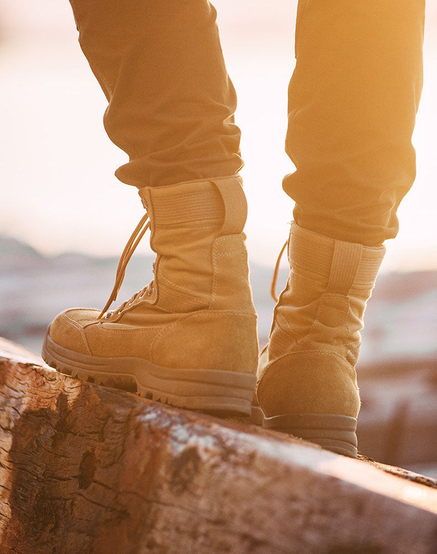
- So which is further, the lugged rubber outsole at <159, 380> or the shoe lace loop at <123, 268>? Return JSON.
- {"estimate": "shoe lace loop"}
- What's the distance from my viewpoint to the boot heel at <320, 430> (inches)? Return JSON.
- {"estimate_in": 30.1}
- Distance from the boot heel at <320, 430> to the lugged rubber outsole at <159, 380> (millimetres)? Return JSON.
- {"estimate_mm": 166}
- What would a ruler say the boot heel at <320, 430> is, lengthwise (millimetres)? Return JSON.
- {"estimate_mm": 93}
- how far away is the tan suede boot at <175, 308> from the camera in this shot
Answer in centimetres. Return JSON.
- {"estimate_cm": 77.6}
